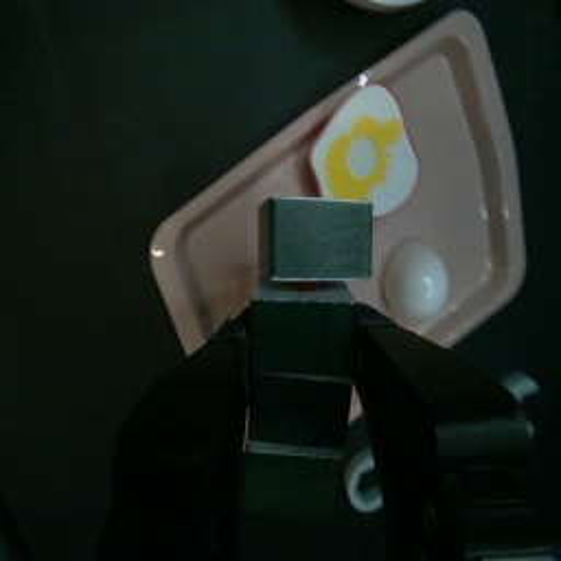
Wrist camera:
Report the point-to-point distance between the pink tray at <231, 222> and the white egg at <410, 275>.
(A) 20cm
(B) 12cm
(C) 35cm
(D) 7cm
B
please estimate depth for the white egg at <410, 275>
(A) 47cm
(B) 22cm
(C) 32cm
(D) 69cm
B
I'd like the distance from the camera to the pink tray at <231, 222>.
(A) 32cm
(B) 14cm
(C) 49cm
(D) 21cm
D
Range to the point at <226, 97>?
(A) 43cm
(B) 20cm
B
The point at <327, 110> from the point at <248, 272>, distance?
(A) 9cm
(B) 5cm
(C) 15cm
A
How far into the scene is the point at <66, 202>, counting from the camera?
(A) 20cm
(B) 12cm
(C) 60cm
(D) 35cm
A
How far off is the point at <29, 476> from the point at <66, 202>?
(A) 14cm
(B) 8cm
A
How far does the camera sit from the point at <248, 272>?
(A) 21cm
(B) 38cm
A
